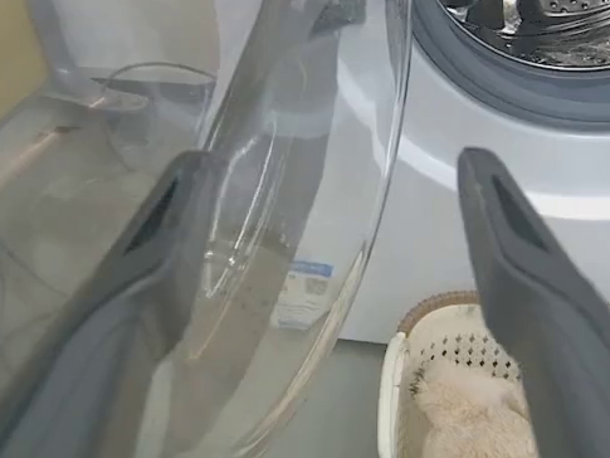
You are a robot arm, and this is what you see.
Between the spot at (433, 69) and the spot at (327, 423), the lens is nearest to the spot at (433, 69).
Taking depth into account, the spot at (452, 39) and the spot at (507, 444) are 12.4 inches apart.
The camera is separated from the spot at (507, 444) by 19.2 inches.
The spot at (450, 242) sits 22.9 inches from the camera.
